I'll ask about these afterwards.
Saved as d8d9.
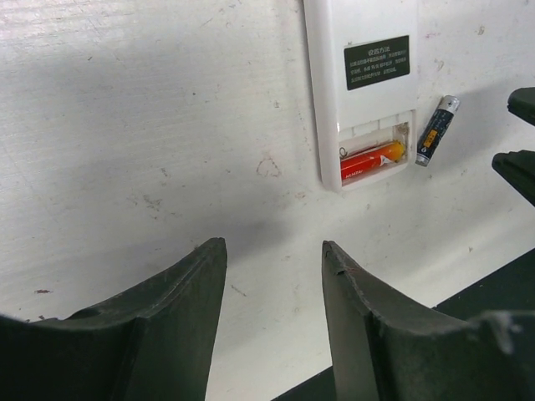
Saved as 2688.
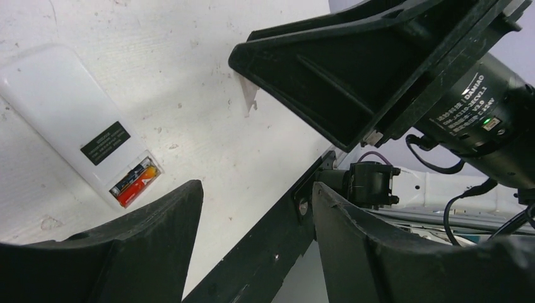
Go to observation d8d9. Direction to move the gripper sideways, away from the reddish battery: left.
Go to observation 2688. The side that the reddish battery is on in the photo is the left.
